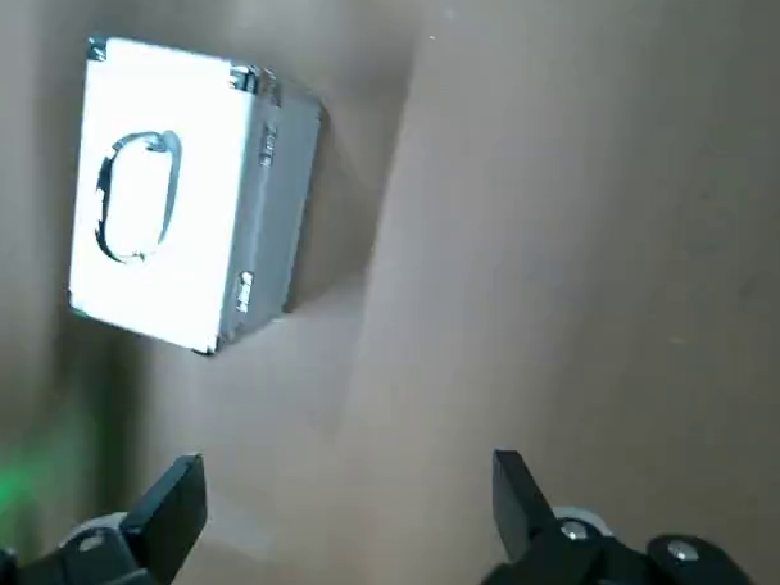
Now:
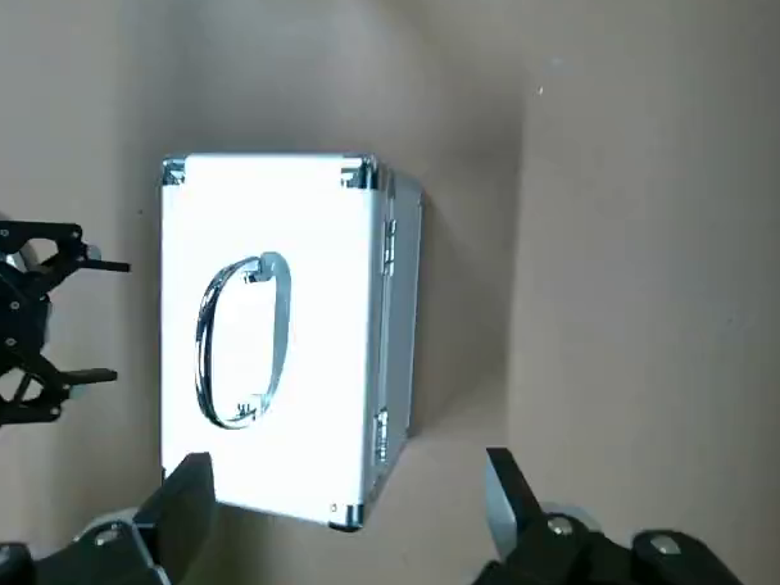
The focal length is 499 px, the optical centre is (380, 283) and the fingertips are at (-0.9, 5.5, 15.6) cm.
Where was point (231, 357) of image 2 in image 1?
[130, 209]
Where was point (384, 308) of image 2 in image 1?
[257, 192]
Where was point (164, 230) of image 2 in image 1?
[86, 99]
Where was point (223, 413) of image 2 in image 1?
[117, 251]
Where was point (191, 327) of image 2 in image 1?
[95, 178]
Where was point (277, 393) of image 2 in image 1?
[163, 243]
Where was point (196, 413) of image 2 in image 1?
[96, 248]
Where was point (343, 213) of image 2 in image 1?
[225, 108]
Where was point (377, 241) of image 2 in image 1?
[252, 136]
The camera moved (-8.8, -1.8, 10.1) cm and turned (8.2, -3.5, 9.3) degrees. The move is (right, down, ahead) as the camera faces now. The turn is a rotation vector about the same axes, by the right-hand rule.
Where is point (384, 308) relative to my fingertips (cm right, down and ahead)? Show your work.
Same point in image 1: (257, 192)
Lens distortion: small
Without the rotation = (257, 192) rotated by (-8.2, 3.5, -9.3) degrees = (283, 283)
Parallax in x = 283 - 384 = -101 px
Pixels from centre = 283 - 380 = -97 px
Depth = (focal length * move right - pixels from centre * move ahead) / parallax = (499 * (-8.8) - (-97) * 10.1) / (-101) = (-4391.2 - (-979.7)) / (-101) = -3411.5 / (-101) = 33.8 cm
Right of the camera = (x - centre x) * depth / focal length = (384 - 380) * 33.8 / 499 = 0.3 cm
Down from the camera = (y - centre y) * depth / focal length = (308 - 283) * 33.8 / 499 = 1.7 cm
Offset = (right, down, depth) - fingertips = (0.3, 1.7, 33.8) - (-0.9, 5.5, 15.6) = (1.2, -3.8, 18.2) cm
Between the fingers? no
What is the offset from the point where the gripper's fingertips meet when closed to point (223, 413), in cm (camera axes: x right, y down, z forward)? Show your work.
Same point in image 1: (117, 251)
Lens distortion: small
Without the rotation = (117, 251) rotated by (-8.2, 3.5, -9.3) degrees = (157, 362)
Parallax in x = 157 - 223 = -66 px
Pixels from centre = 157 - 380 = -223 px
Depth = (focal length * move right - pixels from centre * move ahead) / parallax = (499 * (-8.8) - (-223) * 10.1) / (-66) = (-4391.2 - (-2252.3)) / (-66) = -2138.9 / (-66) = 32.4 cm
Right of the camera = (x - centre x) * depth / focal length = (223 - 380) * 32.4 / 499 = -10.2 cm
Down from the camera = (y - centre y) * depth / focal length = (413 - 283) * 32.4 / 499 = 8.4 cm
Offset = (right, down, depth) - fingertips = (-10.2, 8.4, 32.4) - (-0.9, 5.5, 15.6) = (-9.3, 2.9, 16.8) cm
Between the fingers? no
